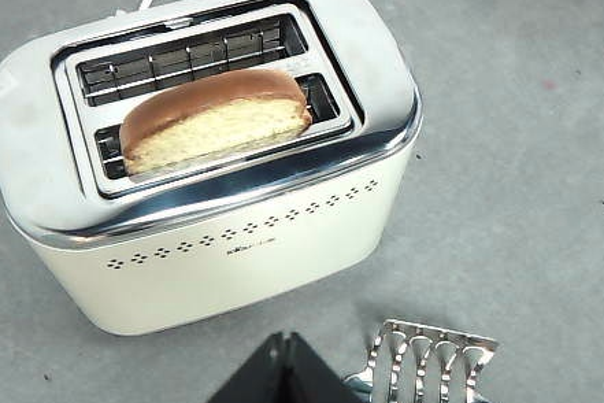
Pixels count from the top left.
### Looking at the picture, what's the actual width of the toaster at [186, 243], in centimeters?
~24.8 centimeters

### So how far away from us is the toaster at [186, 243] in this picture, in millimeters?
~353 millimeters

